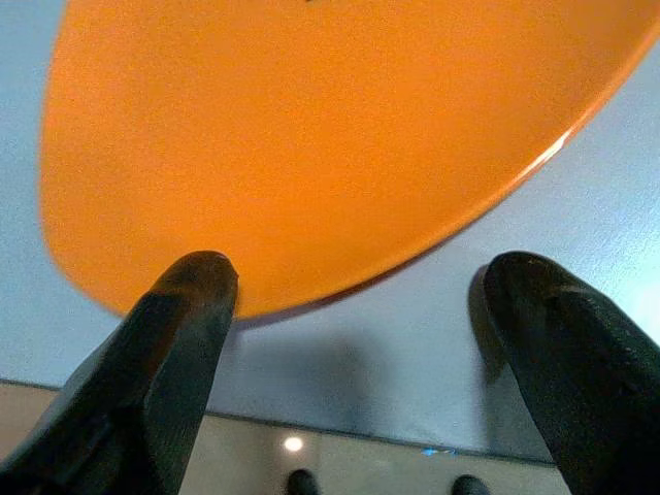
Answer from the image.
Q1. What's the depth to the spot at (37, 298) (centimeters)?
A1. 14.4 cm

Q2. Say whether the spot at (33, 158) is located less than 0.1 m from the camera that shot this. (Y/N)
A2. N

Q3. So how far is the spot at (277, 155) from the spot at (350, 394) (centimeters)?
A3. 7.1 cm

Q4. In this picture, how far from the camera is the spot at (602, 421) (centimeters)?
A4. 6.2 cm

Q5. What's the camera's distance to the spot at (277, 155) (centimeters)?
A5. 12.6 cm

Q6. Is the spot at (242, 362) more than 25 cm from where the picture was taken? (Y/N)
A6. N

